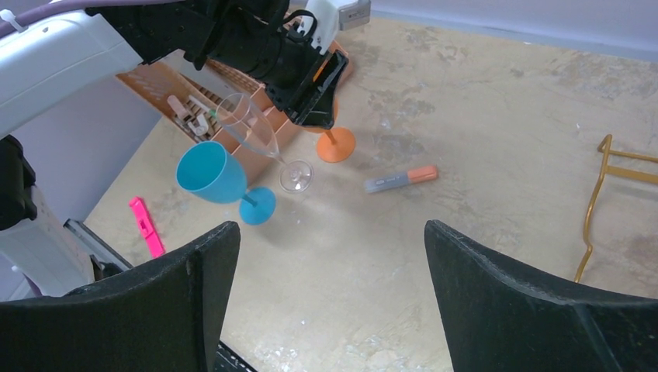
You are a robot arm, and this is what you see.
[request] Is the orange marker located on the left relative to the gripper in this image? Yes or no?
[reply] No
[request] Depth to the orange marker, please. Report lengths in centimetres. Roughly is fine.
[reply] 53 cm
